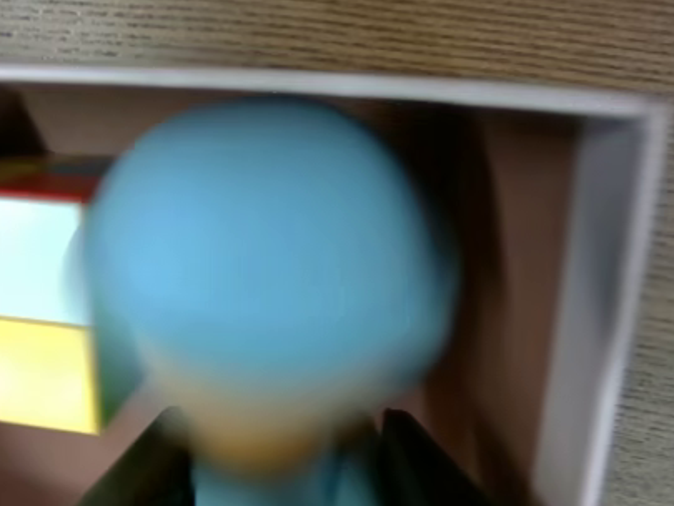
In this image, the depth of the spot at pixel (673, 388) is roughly 15 centimeters.
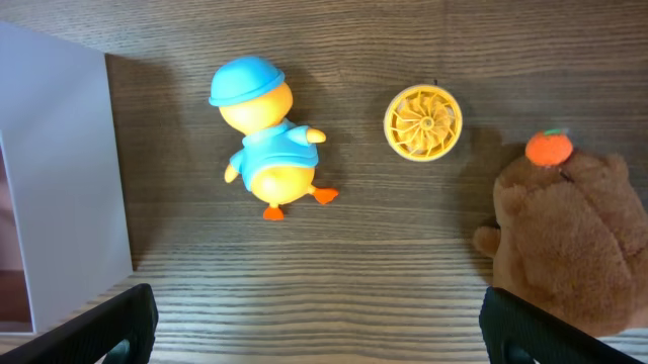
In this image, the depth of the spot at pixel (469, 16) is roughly 23 centimeters.
